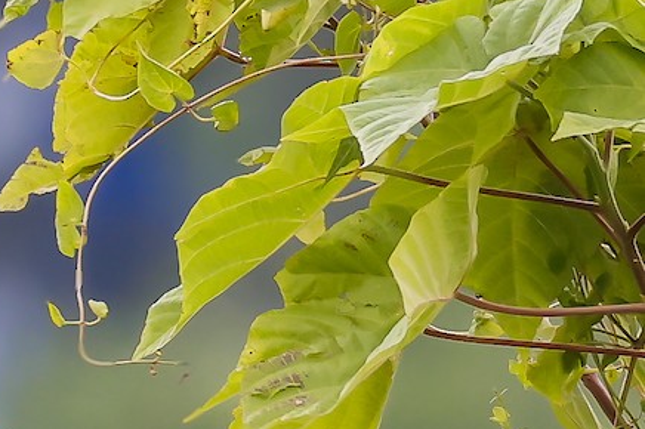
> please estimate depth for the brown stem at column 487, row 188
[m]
~1.60 meters
